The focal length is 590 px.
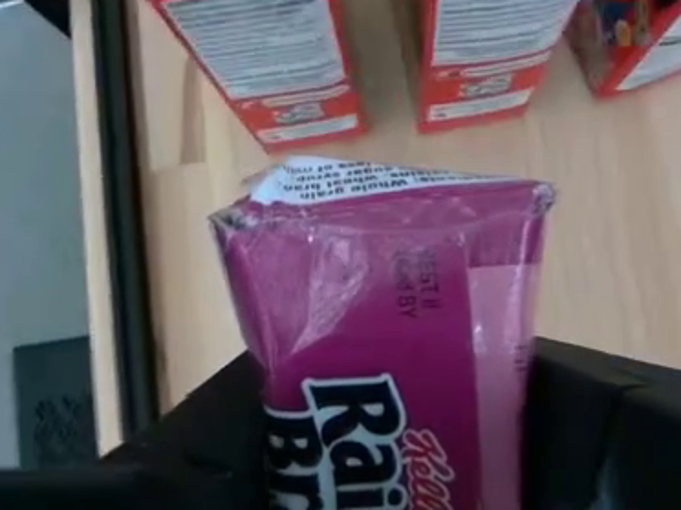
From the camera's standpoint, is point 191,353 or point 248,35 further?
point 191,353

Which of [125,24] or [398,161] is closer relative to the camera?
[398,161]

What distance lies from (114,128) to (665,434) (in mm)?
427

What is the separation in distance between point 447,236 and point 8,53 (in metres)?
1.697

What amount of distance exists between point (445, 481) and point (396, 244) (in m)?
0.031

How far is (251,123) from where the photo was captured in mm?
208

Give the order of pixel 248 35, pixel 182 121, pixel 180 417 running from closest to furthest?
pixel 180 417 < pixel 248 35 < pixel 182 121

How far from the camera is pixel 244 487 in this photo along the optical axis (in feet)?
0.207

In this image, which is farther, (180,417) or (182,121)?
(182,121)

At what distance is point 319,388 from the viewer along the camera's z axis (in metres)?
0.074

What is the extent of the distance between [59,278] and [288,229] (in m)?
1.422

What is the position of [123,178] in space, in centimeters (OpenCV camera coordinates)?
(-15.4, -5.4, 41.2)

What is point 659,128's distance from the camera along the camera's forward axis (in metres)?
0.229

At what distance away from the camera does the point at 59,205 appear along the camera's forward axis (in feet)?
4.478

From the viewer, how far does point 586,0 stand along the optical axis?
0.699 feet

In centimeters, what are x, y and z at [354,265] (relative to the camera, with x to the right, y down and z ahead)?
(0.2, 0.1, 7.1)

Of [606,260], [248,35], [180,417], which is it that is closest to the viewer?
[180,417]

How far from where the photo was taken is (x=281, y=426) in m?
0.074

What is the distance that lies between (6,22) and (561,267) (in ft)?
5.463

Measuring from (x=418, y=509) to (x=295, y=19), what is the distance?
0.114 meters

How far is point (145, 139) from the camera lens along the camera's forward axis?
427 mm

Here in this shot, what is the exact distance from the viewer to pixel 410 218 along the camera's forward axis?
0.072m

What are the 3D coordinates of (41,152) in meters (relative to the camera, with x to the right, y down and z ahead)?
(-0.722, -0.247, 1.393)
